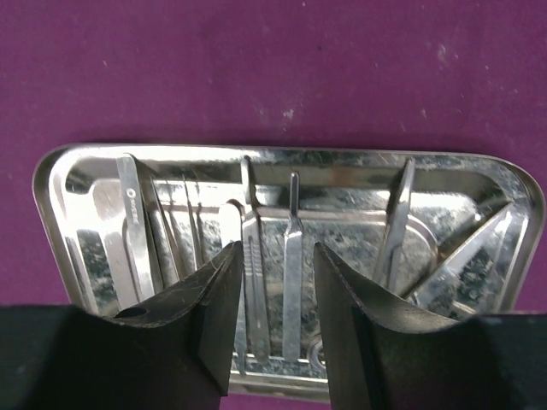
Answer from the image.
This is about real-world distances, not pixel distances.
From the spot at (79,137), how far is the spot at (420,61)?
16.3 cm
Could you work out the distance between the spot at (77,158) and the spot at (99,46)?
5.6 cm
which one closer to camera, the spot at (420,61) or the spot at (17,263)?
the spot at (420,61)
Which is more close to camera, the spot at (99,46) or the spot at (319,337)?
the spot at (99,46)
From where this photo was taken, how far away is the spot at (77,158)?
17.0 cm
I'm checking: the spot at (67,92) further than 30 cm from the camera? Return a boolean.
false
depth of the spot at (79,137)
16.8 cm
Distance, the spot at (17,263) to the spot at (319,337)?
19.5 cm
